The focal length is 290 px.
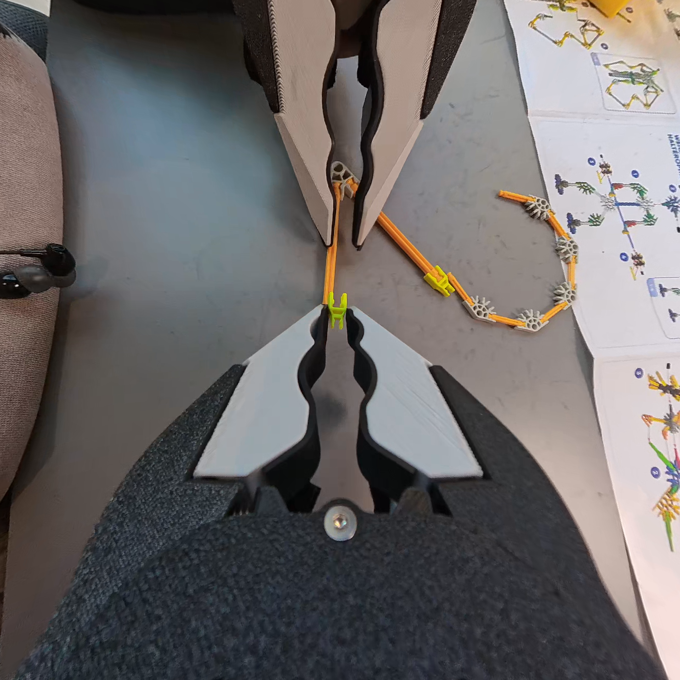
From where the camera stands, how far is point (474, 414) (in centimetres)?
7.9

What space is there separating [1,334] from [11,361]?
1.2 centimetres

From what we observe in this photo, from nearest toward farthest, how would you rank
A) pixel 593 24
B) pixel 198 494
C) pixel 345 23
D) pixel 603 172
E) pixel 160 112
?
pixel 198 494
pixel 345 23
pixel 160 112
pixel 603 172
pixel 593 24

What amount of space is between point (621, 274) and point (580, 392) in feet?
0.312

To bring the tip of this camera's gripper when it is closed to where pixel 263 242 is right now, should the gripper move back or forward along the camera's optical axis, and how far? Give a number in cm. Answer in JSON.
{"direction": "forward", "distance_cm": 2.0}

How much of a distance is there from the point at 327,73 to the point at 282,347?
0.371 ft

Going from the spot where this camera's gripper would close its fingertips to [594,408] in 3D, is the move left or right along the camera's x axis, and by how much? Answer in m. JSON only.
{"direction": "right", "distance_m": 0.162}

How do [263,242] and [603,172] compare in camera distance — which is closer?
[263,242]

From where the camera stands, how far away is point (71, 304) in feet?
0.498

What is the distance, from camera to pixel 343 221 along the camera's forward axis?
182 millimetres

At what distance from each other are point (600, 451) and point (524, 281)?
11.6 centimetres

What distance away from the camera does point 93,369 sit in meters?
0.148

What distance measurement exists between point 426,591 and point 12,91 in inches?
10.04

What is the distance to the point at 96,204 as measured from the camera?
0.534ft

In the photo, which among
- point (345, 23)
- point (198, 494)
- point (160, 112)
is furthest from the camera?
point (160, 112)

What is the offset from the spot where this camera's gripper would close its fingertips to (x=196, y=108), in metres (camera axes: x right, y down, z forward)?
(-0.091, -0.133, 0.029)

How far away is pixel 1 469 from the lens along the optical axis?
120 millimetres

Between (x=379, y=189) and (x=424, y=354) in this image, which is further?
(x=424, y=354)

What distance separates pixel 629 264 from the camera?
0.677 feet

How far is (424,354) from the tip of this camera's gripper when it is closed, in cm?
6.0

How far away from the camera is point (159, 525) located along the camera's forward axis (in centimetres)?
5.5

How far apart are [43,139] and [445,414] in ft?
0.765

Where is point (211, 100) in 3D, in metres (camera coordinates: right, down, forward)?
(-0.083, -0.154, 0.184)

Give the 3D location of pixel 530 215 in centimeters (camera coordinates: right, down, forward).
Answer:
(13.5, -8.8, 20.2)

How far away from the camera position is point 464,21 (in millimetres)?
113

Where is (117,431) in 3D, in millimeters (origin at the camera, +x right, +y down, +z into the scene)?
(-112, 46, 144)

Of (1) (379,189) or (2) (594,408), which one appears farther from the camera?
(2) (594,408)
